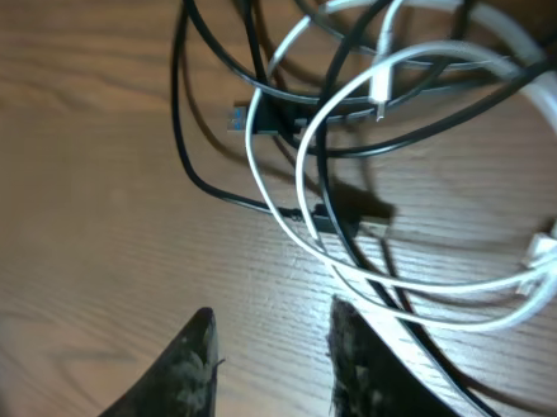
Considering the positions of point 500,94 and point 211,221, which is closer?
point 500,94

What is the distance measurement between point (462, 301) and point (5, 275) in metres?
0.370

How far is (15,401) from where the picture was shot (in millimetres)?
416

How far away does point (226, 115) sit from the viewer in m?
0.217

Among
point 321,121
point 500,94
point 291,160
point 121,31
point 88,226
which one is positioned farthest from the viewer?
point 88,226

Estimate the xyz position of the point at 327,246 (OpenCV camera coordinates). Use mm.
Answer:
(25, 19, 209)

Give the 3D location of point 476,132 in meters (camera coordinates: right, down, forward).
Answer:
(0.080, -0.031, 0.167)

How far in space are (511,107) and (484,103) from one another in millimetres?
14

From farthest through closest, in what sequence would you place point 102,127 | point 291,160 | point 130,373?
1. point 130,373
2. point 102,127
3. point 291,160

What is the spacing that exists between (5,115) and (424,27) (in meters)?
0.298

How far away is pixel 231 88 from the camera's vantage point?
0.211 meters

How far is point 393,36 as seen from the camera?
0.171 metres

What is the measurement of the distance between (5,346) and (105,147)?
269 mm

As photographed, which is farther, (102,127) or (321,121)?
(102,127)

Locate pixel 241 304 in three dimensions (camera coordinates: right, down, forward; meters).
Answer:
(-0.022, 0.057, 0.246)

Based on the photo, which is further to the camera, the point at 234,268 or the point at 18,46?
the point at 18,46

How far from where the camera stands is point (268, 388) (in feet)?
0.832

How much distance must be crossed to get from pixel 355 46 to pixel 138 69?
0.421 feet

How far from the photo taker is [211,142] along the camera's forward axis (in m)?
0.225

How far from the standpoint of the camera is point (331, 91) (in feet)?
0.592

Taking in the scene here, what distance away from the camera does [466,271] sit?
18.4 centimetres

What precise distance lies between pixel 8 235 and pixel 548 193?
38.1 cm

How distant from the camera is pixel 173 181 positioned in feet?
0.802
